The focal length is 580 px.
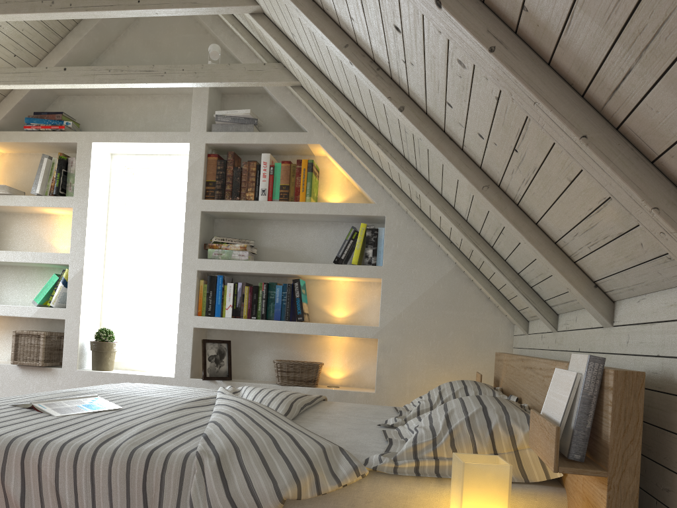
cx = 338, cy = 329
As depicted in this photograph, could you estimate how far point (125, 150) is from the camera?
3491mm

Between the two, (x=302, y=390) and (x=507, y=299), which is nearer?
(x=507, y=299)

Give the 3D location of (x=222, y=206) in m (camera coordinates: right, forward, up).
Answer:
(-0.65, 3.24, 0.68)

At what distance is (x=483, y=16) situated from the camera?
0.77m

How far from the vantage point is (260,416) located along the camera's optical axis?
1555 mm

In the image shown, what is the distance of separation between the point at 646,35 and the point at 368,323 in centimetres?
274

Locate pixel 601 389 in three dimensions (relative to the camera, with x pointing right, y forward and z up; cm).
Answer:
(45, 100, -10)

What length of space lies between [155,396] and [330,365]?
1.31m

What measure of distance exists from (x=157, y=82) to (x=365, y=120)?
1.27 metres

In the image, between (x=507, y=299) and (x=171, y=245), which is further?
(x=171, y=245)

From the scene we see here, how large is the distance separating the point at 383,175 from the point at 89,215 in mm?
1834

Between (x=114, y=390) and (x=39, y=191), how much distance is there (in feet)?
5.64

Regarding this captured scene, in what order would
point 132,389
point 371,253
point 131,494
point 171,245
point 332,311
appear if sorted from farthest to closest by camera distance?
point 171,245 > point 332,311 > point 371,253 > point 132,389 > point 131,494

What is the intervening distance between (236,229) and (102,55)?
1412 mm

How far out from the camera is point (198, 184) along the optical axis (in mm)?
3265

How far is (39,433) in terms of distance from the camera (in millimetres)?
1422

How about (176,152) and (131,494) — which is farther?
(176,152)

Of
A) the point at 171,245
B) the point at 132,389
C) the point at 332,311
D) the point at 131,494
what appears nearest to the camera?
the point at 131,494

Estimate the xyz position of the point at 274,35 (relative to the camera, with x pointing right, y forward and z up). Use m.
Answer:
(-0.23, 2.08, 1.05)

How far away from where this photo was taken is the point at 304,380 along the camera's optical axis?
3.15 metres

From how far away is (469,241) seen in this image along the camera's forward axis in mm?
1951

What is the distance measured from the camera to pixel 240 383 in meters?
3.20

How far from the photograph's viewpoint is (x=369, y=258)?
3.13m
